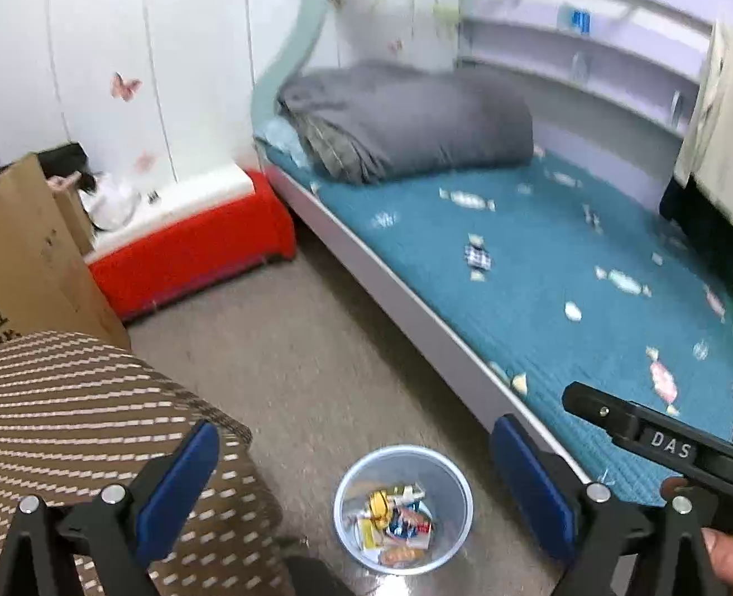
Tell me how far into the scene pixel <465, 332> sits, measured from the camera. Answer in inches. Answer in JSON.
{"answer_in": 23.6}

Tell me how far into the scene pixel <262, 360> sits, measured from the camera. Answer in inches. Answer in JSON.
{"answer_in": 41.9}

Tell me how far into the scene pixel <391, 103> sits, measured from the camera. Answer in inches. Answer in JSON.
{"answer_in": 37.4}

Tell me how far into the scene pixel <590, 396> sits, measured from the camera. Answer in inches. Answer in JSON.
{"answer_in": 6.4}

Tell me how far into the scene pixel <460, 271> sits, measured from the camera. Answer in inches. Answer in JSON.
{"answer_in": 27.9}

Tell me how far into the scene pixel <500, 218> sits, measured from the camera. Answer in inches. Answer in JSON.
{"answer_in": 34.9}

